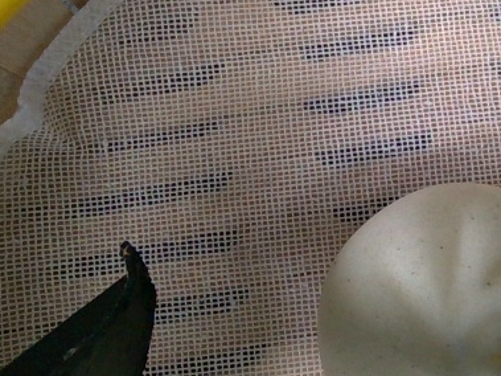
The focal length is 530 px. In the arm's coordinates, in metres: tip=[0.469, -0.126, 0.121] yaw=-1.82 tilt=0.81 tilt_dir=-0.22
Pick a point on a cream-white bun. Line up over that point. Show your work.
Cream-white bun: at (463, 332)
Going straight down, the gripper lands at: (369, 285)
Offset right in the image ≈ 0.013 m
Offset up in the image ≈ -0.008 m
Image right, in the arm's axes = (cos(yaw), sin(yaw)) = (cos(-1.82), sin(-1.82)) = (-0.247, -0.969)
Image up, in the arm's axes = (-sin(yaw), cos(yaw)) = (0.969, -0.247)
Move = offset right · image right + offset up · image up = 0.013 · (-0.247, -0.969) + (-0.008) · (0.969, -0.247) = (-0.011, -0.011) m
New position = tip + move = (0.469, -0.126) + (-0.011, -0.011) = (0.458, -0.137) m
Length of the move = √((-0.011)² + (-0.011)²) = 0.016 m
Lined up to begin with (within 0.02 m)? 0.016 < 0.02, so yes
